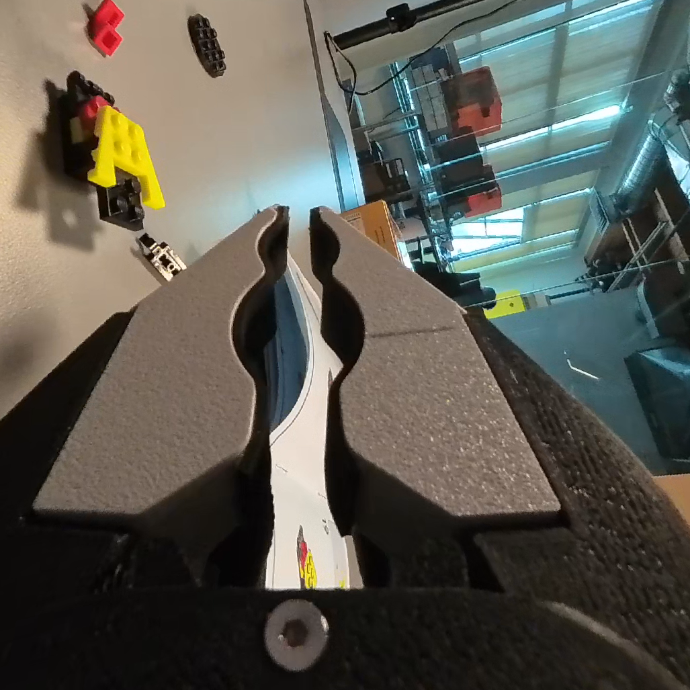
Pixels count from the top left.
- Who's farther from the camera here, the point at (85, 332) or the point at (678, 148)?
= point at (678, 148)
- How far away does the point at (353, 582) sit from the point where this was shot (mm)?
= 326
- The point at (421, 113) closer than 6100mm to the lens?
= Yep.
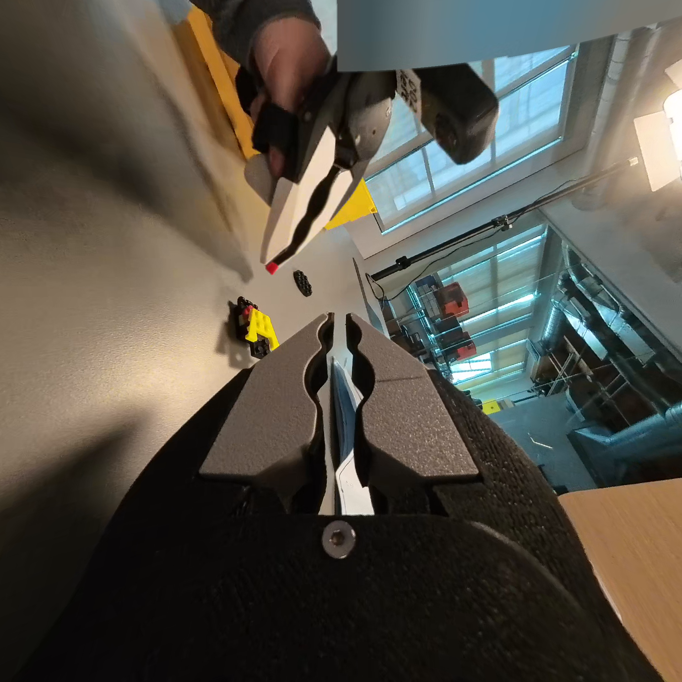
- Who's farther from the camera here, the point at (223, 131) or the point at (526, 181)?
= point at (526, 181)
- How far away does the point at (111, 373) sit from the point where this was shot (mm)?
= 109
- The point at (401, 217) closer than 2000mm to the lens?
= Nope.
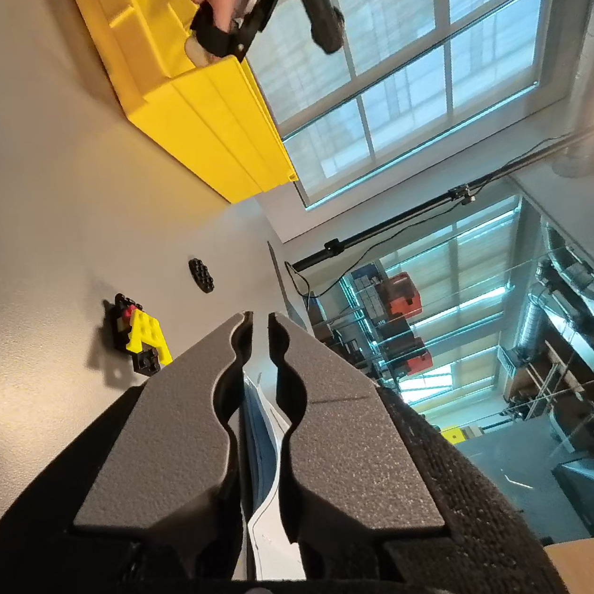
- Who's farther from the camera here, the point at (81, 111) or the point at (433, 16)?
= point at (433, 16)
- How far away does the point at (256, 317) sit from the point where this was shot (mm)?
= 440
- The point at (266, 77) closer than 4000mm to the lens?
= Yep.
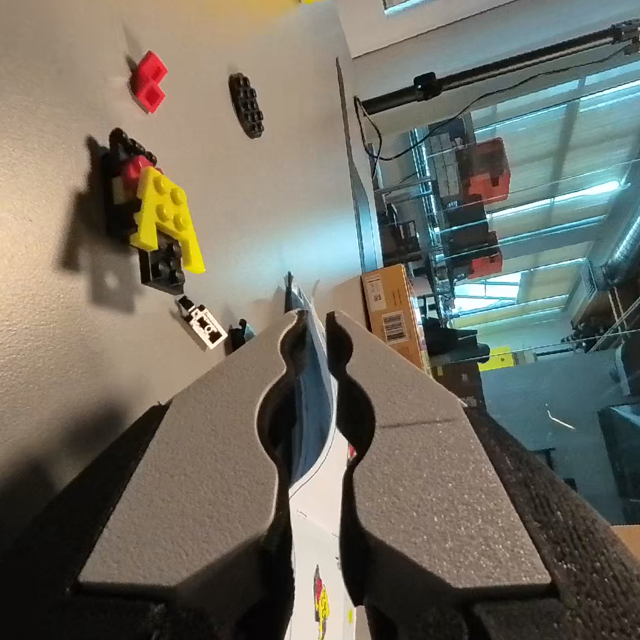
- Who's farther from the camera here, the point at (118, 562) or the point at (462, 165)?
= point at (462, 165)
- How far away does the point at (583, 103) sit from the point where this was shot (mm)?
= 4218
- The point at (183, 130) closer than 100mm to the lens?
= Nope.
